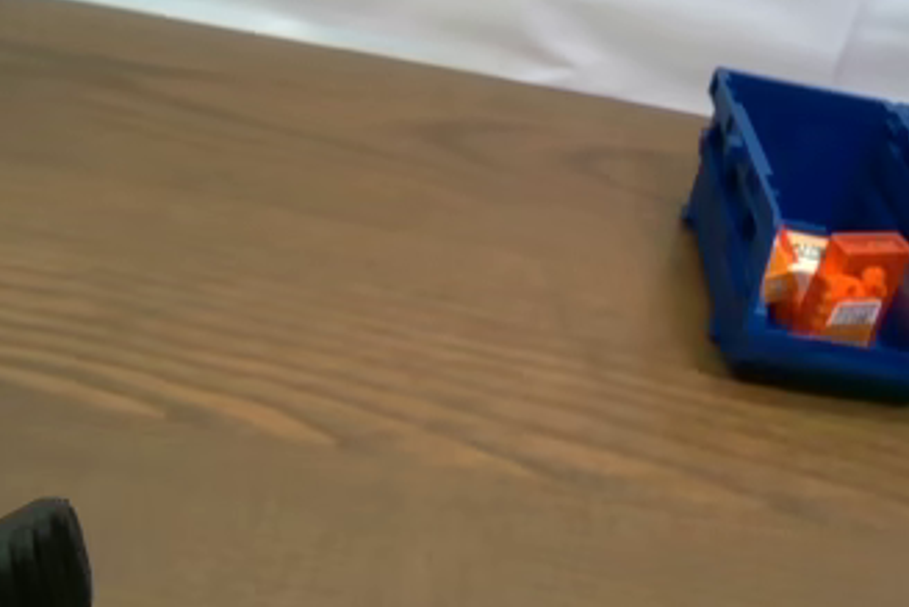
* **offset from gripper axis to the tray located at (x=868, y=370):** right: 5 in, down: 6 in
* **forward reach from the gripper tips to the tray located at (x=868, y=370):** 10 in
